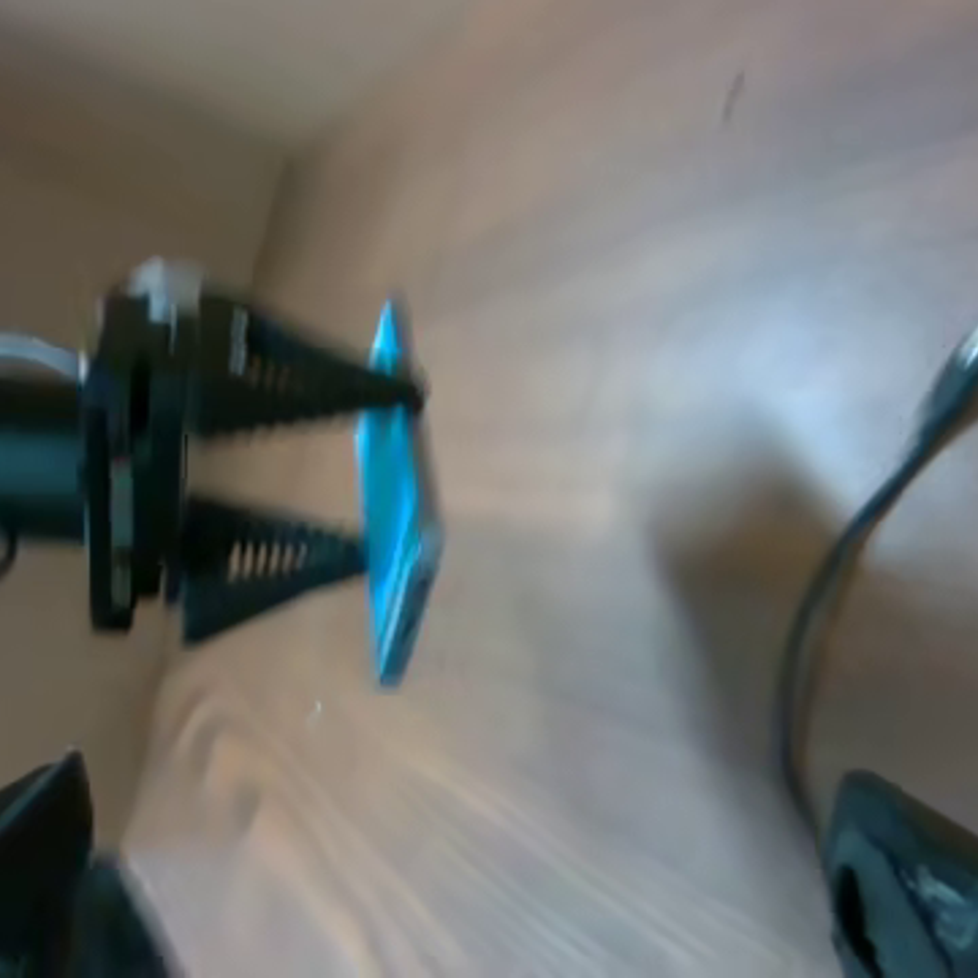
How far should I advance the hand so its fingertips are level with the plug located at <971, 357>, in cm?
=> 20 centimetres from the fingertips.
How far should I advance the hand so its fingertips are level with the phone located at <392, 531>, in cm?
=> 16 centimetres from the fingertips.
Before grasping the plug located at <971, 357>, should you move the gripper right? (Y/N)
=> Y
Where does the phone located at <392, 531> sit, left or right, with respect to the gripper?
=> That's left.
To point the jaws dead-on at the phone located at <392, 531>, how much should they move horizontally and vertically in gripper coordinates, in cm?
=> The gripper should go 2 centimetres left and 5 centimetres down.
